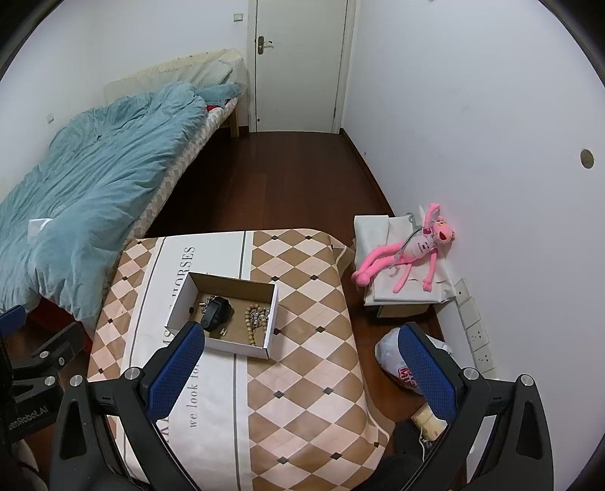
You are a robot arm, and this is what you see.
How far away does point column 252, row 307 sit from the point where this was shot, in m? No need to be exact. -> 0.44 metres
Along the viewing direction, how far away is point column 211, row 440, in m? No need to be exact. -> 0.27 metres
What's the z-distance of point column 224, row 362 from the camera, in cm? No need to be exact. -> 37 centimetres
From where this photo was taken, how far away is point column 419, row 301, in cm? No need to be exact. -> 76 centimetres
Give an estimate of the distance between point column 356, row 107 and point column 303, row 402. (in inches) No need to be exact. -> 81 inches
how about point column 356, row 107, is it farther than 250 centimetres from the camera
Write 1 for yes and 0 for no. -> 0
